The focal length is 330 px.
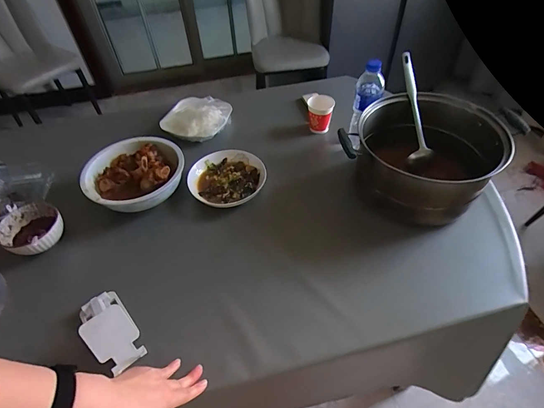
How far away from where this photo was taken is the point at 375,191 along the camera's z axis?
2.410 ft

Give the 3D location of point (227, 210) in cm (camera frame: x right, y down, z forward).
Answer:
(-10.1, 1.5, 75.1)

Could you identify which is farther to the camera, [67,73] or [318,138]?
[67,73]

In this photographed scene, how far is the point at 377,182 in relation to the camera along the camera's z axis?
2.360ft

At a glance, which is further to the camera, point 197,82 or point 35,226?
point 197,82

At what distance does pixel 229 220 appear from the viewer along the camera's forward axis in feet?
2.45

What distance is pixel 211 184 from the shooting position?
2.587 feet

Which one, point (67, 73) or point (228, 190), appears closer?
point (228, 190)

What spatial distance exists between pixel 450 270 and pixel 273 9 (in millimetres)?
2029

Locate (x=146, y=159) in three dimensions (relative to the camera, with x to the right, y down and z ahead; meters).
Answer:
(-0.290, -0.103, 0.769)

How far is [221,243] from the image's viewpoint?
0.74 m

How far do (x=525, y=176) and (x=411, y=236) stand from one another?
1.59m

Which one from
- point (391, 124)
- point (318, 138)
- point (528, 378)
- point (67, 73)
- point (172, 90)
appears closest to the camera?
point (391, 124)

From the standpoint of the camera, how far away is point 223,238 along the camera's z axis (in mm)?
738

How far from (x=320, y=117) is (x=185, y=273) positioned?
0.52 meters

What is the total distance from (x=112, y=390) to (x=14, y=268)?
43.1cm

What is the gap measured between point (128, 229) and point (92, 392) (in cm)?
41.2

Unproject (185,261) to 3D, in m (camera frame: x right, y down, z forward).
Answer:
(-0.190, 0.127, 0.727)

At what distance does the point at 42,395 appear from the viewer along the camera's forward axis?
0.33 meters

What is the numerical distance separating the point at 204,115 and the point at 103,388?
70.2 cm

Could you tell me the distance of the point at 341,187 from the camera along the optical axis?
0.78m

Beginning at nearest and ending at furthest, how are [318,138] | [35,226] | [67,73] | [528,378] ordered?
[35,226], [318,138], [528,378], [67,73]

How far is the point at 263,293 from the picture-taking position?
72.2 cm
